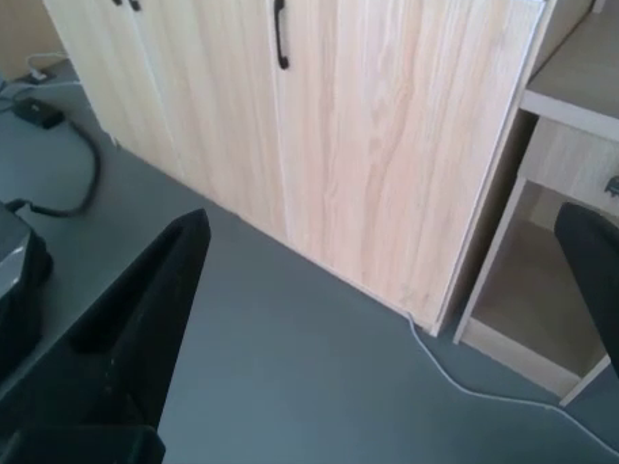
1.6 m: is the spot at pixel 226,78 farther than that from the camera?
nope
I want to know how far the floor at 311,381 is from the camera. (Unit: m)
roughly 1.041 m
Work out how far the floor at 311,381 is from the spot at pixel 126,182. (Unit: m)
roughly 0.849 m
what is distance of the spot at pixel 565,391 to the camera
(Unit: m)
roughly 0.981 m
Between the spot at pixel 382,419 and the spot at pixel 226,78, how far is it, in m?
roughly 0.815 m
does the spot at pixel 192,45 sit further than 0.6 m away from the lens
yep
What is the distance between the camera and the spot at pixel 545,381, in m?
roughly 1.004 m
